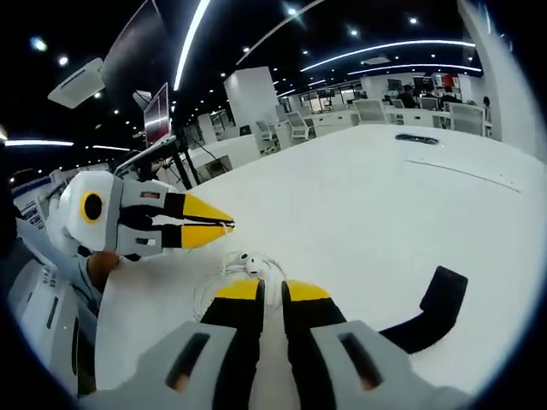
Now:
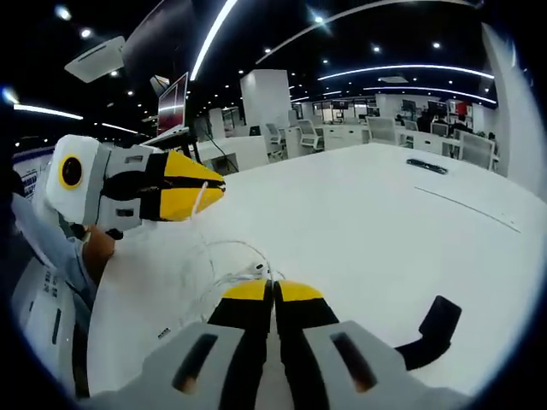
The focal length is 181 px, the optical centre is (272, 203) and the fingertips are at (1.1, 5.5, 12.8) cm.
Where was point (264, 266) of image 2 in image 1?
[249, 255]
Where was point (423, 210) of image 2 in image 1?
[415, 180]
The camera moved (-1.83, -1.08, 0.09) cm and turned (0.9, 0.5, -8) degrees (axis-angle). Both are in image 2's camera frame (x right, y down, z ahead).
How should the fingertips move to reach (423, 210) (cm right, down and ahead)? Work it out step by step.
Match in image 1: (415, 180)
Lens distortion: too large to triangulate
Depth ~ 21.7 cm
Right of the camera ~ 24.3 cm
Down from the camera ~ 1.1 cm
Offset = (right, down, depth) - fingertips = (24.3, 1.1, 21.7) - (1.1, 5.5, 12.8) = (23.2, -4.4, 8.9) cm
Between the fingers? no
